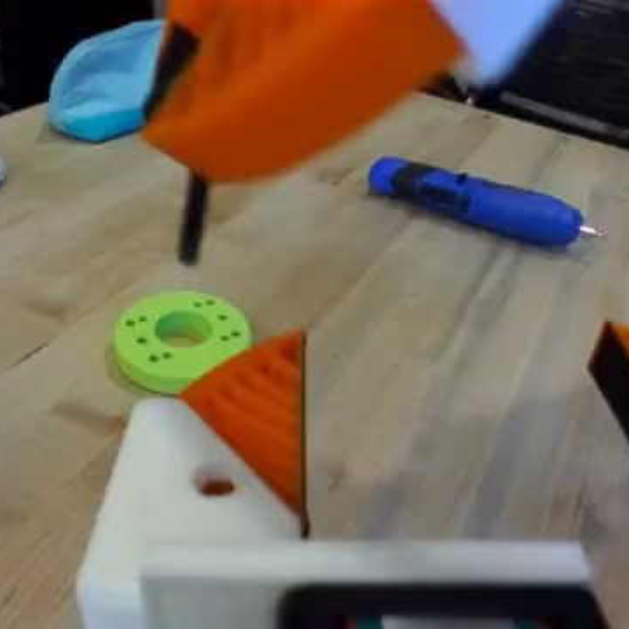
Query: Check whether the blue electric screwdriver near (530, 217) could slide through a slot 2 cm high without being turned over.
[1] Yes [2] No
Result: 2
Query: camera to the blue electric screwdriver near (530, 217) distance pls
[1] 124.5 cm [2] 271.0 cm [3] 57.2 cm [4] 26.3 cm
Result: 3
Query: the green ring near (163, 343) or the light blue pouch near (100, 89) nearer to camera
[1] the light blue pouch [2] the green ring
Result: 2
